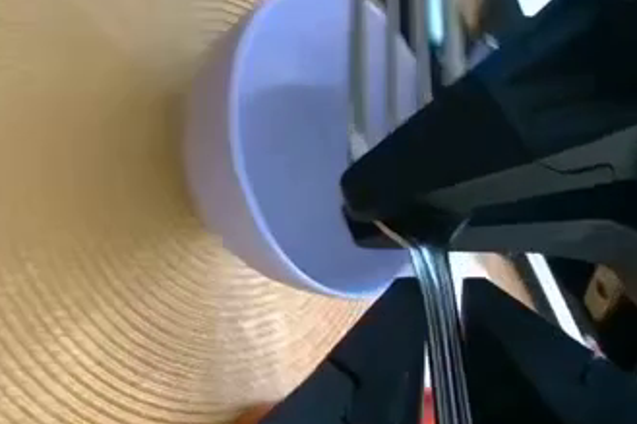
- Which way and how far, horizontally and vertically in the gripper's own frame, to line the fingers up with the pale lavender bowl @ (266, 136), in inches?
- Shift 3.1 inches left and 1.4 inches down.
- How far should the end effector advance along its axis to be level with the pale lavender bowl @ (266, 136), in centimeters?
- Estimated 23.4 centimeters.
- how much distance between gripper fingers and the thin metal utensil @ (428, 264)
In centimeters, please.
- 0.8 centimeters from the fingertips.
